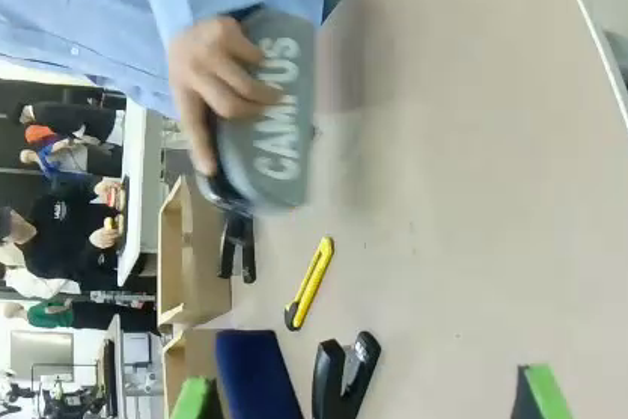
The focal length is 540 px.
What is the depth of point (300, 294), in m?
0.65
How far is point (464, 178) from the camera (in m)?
0.42
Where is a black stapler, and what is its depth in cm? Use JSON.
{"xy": [335, 400], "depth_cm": 51.3}
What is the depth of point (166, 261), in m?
1.05
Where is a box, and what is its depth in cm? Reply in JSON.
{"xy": [192, 294], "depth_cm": 86.9}
